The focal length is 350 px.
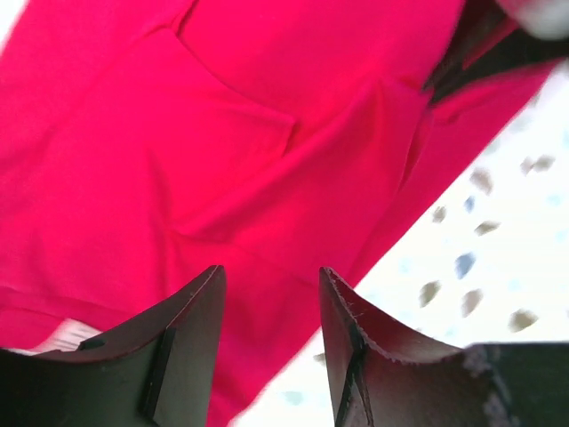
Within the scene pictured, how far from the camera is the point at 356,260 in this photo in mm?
236

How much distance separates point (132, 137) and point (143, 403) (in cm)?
20.5

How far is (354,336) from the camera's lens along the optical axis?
0.253 feet

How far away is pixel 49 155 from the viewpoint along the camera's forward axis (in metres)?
0.23

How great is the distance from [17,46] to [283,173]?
198 mm

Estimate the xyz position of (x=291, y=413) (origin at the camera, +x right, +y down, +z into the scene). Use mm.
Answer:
(1, 135, 236)

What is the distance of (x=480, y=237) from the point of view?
0.24 meters

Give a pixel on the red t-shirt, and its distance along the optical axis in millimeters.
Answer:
(267, 133), 233 millimeters

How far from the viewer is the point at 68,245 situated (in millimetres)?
228

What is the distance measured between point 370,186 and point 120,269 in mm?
176

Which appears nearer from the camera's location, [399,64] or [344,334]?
[344,334]

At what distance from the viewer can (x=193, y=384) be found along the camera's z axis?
96mm

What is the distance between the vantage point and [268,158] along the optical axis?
233 millimetres

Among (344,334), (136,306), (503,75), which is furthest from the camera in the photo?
(136,306)

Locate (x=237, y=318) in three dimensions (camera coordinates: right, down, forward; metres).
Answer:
(-0.035, 0.067, 0.229)

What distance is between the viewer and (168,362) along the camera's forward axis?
7.6 centimetres

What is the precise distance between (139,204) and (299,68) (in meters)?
0.14

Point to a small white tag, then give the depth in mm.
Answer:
[69, 334], 225 mm

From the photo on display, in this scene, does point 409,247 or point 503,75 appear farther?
point 409,247
